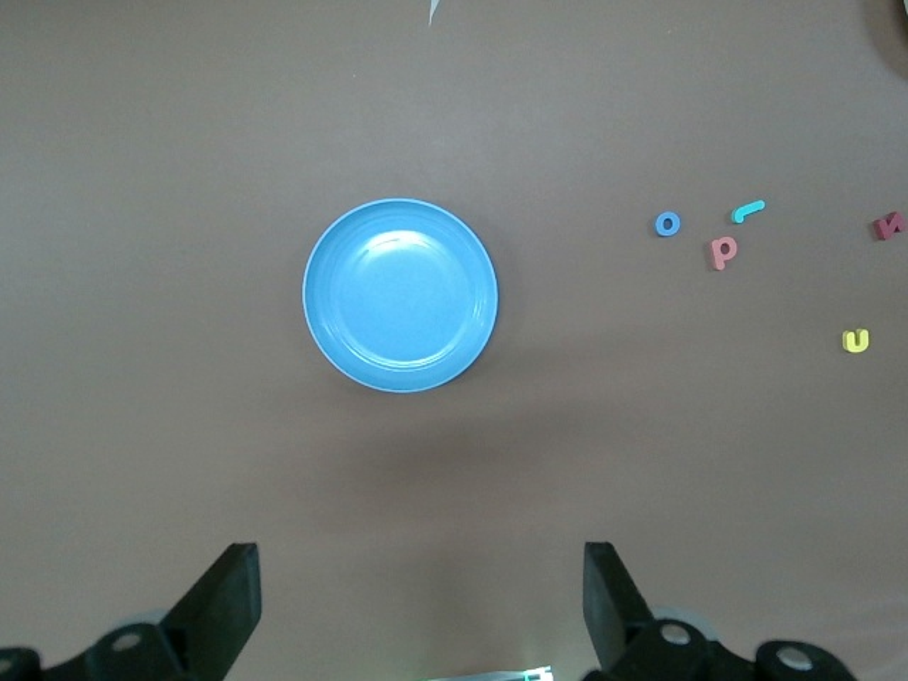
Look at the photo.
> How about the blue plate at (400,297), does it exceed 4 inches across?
Yes
